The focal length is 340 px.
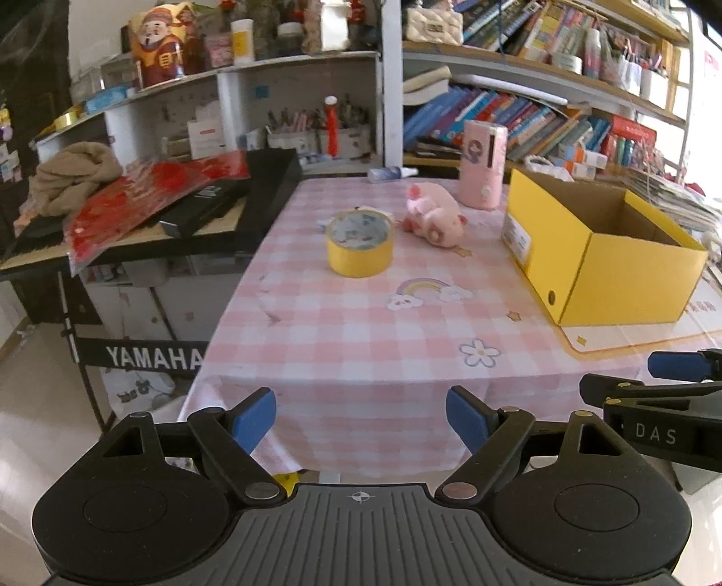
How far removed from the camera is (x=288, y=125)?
0.821 m

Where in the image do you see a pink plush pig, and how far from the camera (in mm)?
[433,214], 438 mm

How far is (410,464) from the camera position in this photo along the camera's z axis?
380mm

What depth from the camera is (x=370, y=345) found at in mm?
318

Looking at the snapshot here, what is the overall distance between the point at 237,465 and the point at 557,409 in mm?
346

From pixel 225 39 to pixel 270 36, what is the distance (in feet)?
0.375

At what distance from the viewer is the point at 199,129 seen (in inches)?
28.96

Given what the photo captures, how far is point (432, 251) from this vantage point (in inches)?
17.89

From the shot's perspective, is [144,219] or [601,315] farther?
[144,219]

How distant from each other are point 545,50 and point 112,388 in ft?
5.766

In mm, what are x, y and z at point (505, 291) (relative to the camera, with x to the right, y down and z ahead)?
(171, -24, 381)

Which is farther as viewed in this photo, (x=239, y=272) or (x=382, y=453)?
(x=239, y=272)

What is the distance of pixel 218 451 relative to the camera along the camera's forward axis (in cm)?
7.3

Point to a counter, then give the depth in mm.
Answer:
[361, 325], 340 mm

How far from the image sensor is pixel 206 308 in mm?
1086

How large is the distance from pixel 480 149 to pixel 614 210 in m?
0.260

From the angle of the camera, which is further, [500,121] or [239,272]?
[239,272]

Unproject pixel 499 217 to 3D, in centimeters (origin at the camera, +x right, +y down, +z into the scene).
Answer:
(24.7, -17.0, 55.7)

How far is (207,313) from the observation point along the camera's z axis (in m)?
1.101
